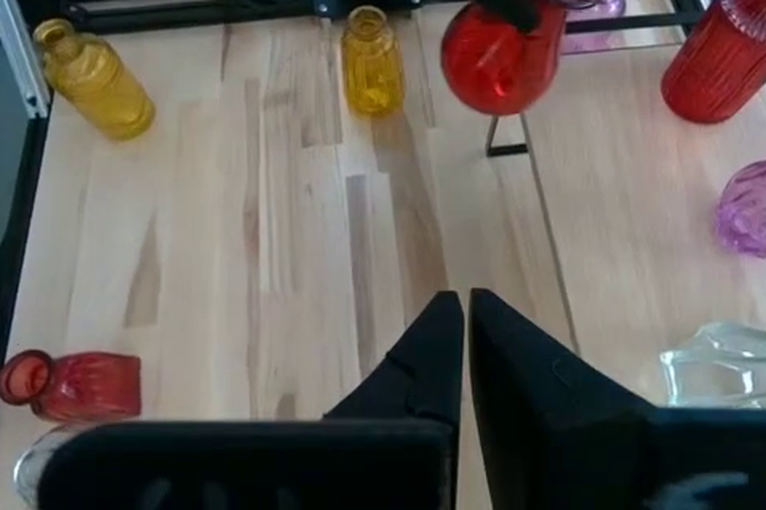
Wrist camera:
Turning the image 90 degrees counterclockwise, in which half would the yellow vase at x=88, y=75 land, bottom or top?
Bottom.
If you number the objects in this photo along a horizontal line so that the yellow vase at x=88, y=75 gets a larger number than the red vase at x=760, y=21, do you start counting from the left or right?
Right.
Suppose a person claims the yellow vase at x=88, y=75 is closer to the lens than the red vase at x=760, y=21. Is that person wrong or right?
Wrong.
